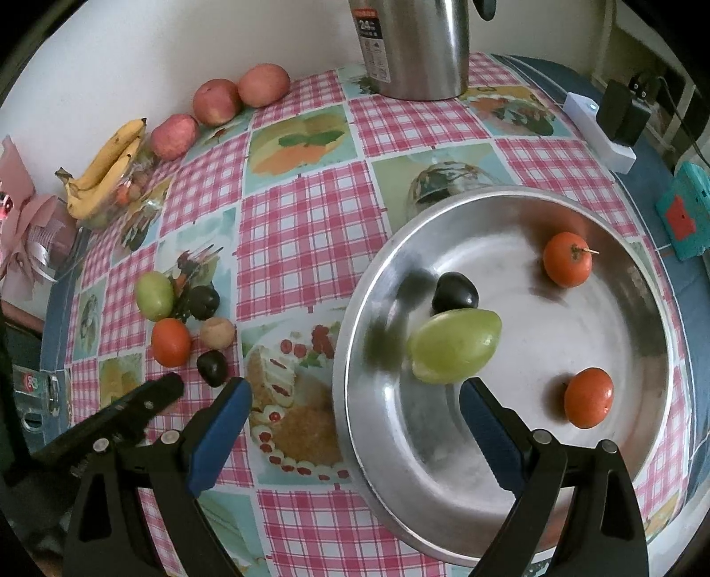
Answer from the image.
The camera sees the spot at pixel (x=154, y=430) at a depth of 178 mm.
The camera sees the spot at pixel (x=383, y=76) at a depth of 217 mm.
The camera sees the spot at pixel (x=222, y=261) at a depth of 211 mm.
